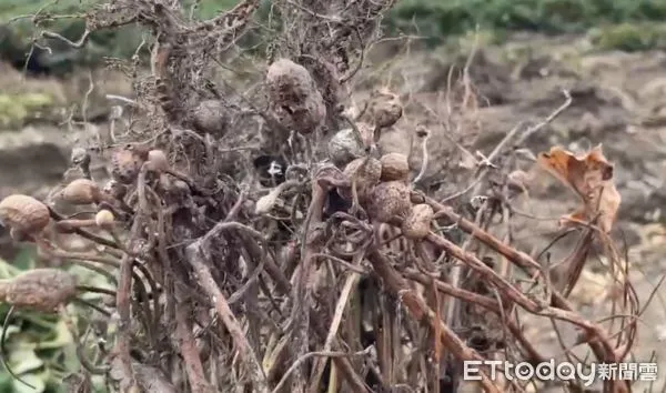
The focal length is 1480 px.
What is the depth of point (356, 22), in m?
0.597
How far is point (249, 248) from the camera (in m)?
0.574
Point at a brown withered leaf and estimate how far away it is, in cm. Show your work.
Location: (586, 182)
Opposite edges: (556, 147), (614, 221)
Span in the image = √((614 − 556)² + (221 − 147)²) = 94 px
True span ≈ 4.5 cm
Distance from the camera = focal length × true span ÷ span in the image = 1480 × 4.5 ÷ 94 = 70.9 cm
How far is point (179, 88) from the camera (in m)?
0.580
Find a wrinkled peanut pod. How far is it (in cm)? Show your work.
Location: (295, 97)
Opposite edges: (275, 61), (313, 131)
Span in the image = √((313 − 275)² + (131 − 61)²) = 80 px
True span ≈ 3.0 cm
Distance from the camera = focal length × true span ÷ span in the image = 1480 × 3.0 ÷ 80 = 55.5 cm
